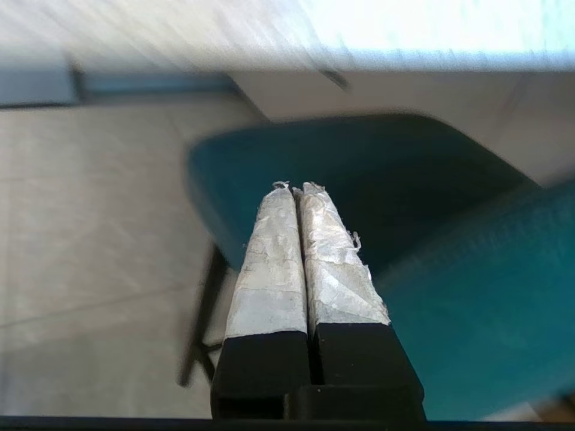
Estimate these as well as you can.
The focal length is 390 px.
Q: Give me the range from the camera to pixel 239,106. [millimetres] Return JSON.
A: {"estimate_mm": 1953}
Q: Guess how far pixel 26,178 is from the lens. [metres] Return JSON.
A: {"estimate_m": 1.235}
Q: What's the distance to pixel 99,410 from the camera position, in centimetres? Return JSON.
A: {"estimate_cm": 74.5}
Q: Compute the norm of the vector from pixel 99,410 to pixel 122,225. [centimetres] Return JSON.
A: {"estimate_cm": 57.1}
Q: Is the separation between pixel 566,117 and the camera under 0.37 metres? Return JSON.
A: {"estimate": false}
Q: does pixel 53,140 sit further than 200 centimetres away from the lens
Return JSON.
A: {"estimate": false}
